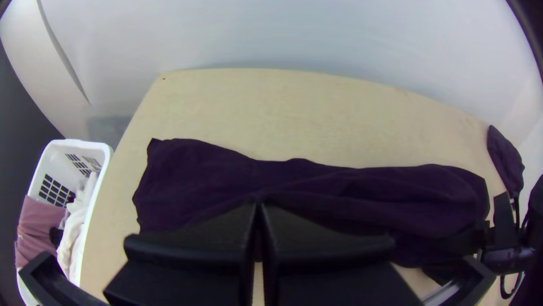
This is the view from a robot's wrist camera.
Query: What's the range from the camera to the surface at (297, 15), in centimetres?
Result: Maybe 30.0 centimetres.
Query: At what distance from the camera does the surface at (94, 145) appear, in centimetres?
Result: It's about 31.8 centimetres away.
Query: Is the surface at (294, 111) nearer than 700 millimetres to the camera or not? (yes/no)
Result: yes
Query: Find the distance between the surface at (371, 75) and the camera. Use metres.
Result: The depth is 0.386 metres.
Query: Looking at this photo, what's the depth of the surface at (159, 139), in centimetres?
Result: The surface at (159, 139) sits about 30.6 centimetres away.
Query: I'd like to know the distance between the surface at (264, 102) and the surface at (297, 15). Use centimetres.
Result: I get 19.2 centimetres.
